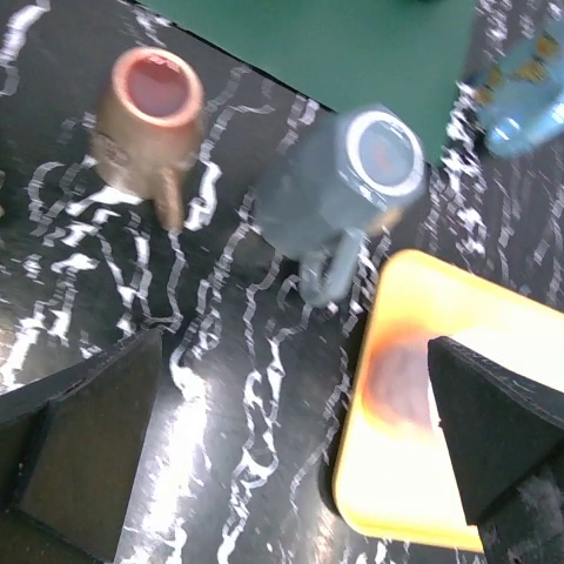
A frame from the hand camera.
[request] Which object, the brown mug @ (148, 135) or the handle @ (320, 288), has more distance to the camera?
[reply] Of the brown mug @ (148, 135) and the handle @ (320, 288), the more remote from the camera is the handle.
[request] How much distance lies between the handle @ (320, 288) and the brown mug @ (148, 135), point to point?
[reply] The actual distance between the handle @ (320, 288) and the brown mug @ (148, 135) is close to 138 mm.
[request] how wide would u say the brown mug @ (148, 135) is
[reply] The real-world width of the brown mug @ (148, 135) is close to 55 mm.
